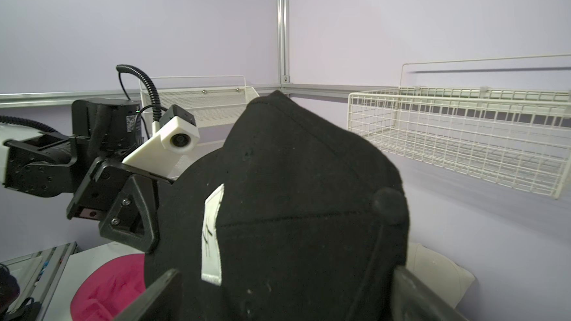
Q: Horizontal and vertical move so the jaws point at the black cap?
A: Right by 1.2 cm, up by 2.2 cm.
Q: What's the camera depth reading for the black cap?
A: 9.5 cm.
